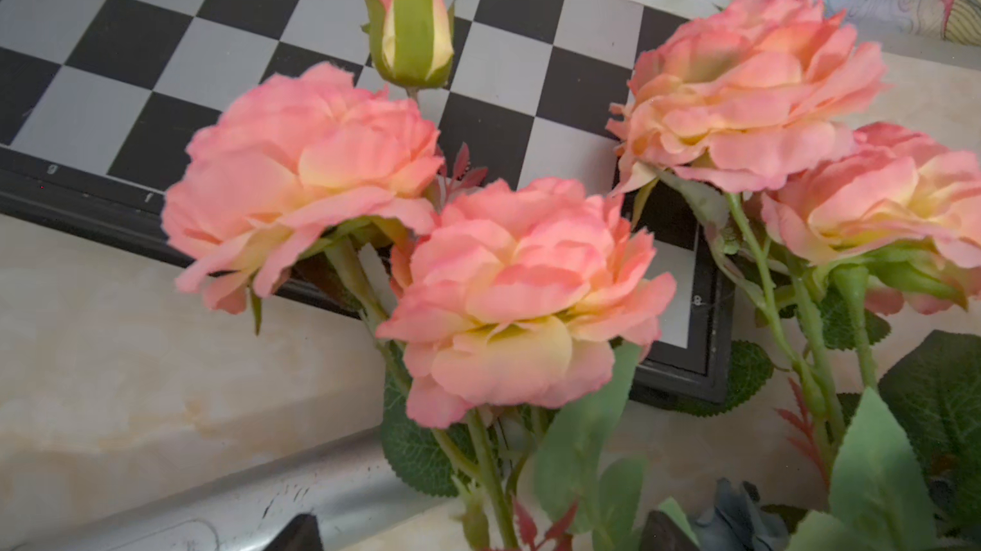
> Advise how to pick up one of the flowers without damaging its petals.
Grip it gently by the stem.
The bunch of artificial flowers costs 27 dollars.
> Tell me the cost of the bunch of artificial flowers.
The bunch of artificial flowers costs 27 dollars.
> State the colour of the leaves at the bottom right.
The leaves are green.
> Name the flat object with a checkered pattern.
It is a chessboard.
> Estimate the distance that separates the pink flowers at (x=519, y=300) and the chessboard at (x=204, y=51). [cm] Round it.
approximately 17 cm
> With the gripper opened to 8 cm, will the pink flowers at (x=519, y=300) fit between the fingers? Return a boolean.
true
